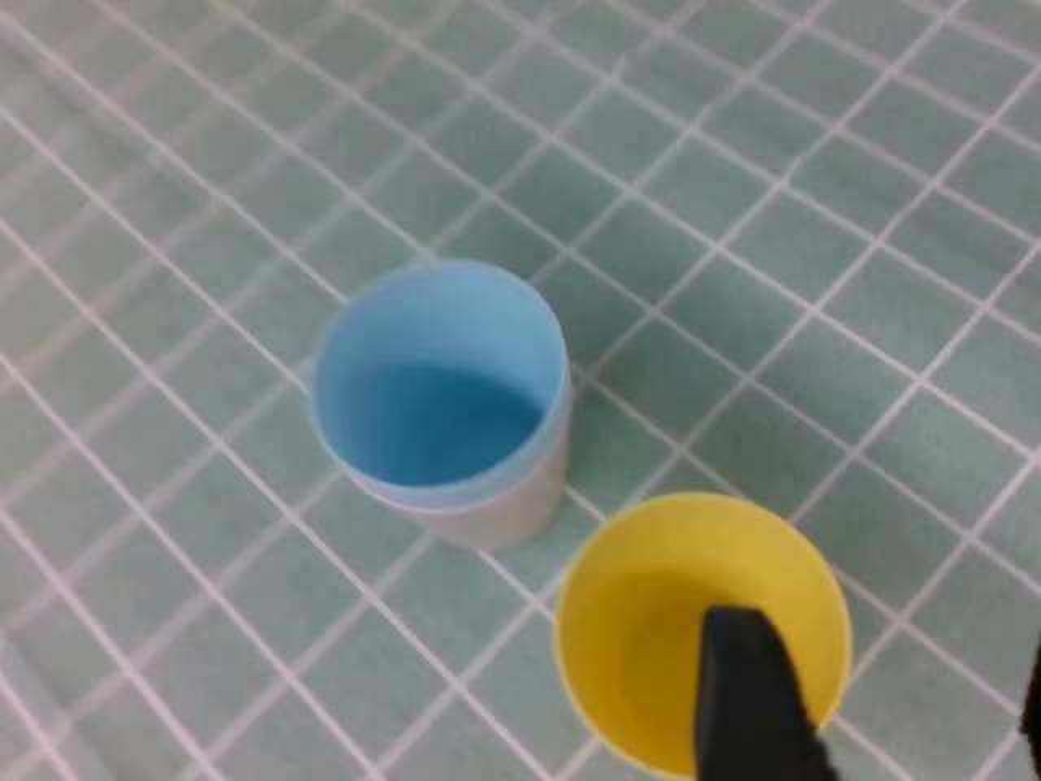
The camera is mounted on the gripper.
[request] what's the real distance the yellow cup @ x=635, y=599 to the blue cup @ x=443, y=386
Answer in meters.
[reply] approximately 0.107 m
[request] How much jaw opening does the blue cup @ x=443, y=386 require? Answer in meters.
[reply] approximately 0.080 m
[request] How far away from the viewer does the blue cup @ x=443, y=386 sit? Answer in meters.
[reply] approximately 0.368 m
